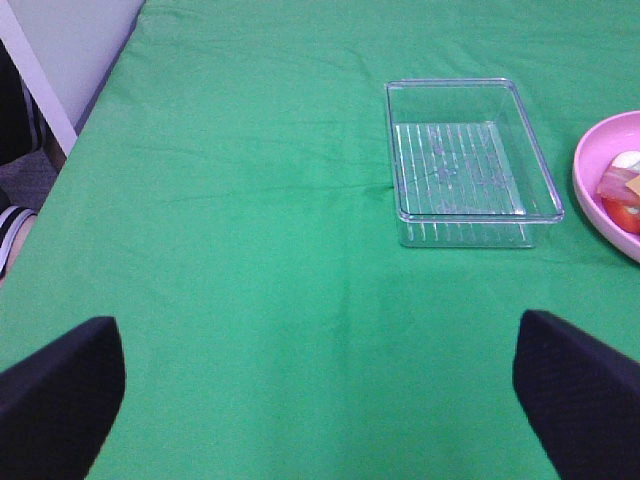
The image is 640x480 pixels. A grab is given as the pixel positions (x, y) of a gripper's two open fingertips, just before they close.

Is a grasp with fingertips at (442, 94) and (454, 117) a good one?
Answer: Yes

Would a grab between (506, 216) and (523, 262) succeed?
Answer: Yes

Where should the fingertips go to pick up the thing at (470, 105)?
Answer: [[491, 142], [542, 142]]

